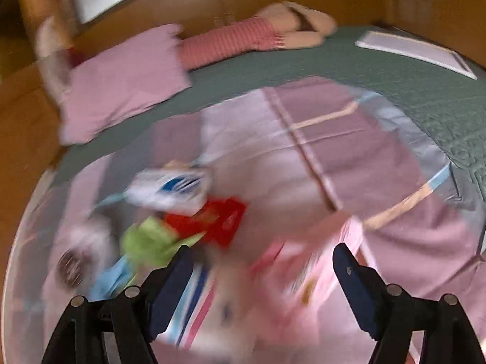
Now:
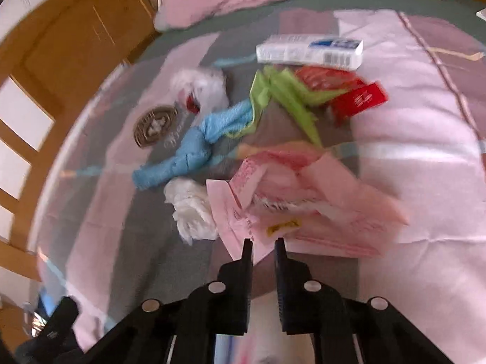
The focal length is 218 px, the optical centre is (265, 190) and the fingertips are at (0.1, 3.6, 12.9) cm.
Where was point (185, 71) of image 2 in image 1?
[77, 228]
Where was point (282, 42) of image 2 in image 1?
[144, 184]
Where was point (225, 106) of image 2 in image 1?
[114, 257]
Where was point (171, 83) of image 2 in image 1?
[71, 235]
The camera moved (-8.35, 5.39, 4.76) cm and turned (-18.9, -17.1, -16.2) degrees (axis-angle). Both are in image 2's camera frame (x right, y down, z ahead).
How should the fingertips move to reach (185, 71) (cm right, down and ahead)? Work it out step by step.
Same point in image 1: (77, 228)
Lens distortion: too large to triangulate
Depth by eye ~ 22.6 cm
Right of the camera ~ -9.8 cm
Down from the camera ~ -14.6 cm
Offset = (right, down, depth) - fingertips = (-9.8, -14.6, 22.6) - (0.1, 3.6, 12.9) = (-9.9, -18.2, 9.7) cm
Between the fingers? no
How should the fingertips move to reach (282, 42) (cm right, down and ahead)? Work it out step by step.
Same point in image 1: (144, 184)
Lens distortion: too large to triangulate
Depth by eye ~ 23.0 cm
Right of the camera ~ 2.2 cm
Down from the camera ~ -19.0 cm
Offset = (right, down, depth) - fingertips = (2.2, -19.0, 23.0) - (0.1, 3.6, 12.9) = (2.1, -22.6, 10.1) cm
Between the fingers? no
